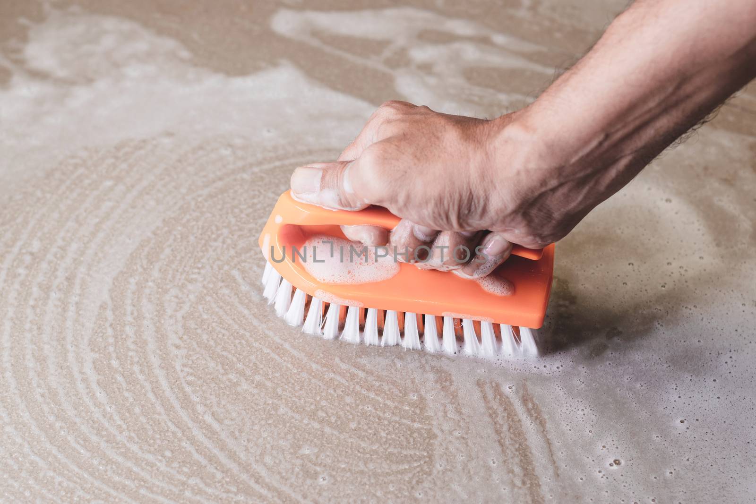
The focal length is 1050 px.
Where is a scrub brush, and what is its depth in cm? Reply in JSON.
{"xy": [400, 291], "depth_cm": 52.6}
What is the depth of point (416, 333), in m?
0.540
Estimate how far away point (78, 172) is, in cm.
61.6
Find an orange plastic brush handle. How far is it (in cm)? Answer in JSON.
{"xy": [409, 277], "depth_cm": 53.1}
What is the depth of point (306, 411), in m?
0.511
